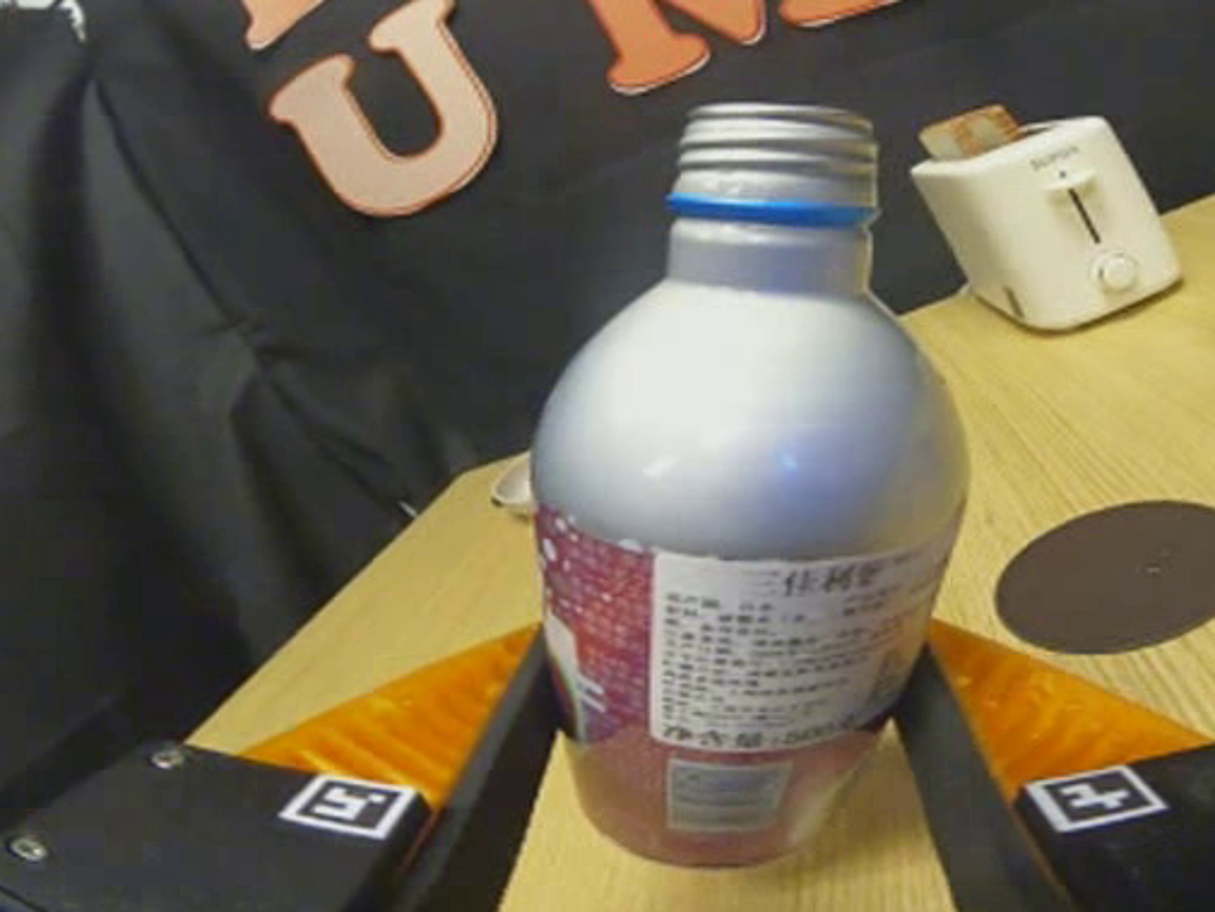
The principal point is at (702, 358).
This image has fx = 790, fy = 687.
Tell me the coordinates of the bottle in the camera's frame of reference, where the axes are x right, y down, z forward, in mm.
6, 14, 97

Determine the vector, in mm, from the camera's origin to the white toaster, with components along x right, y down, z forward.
249, -111, 513

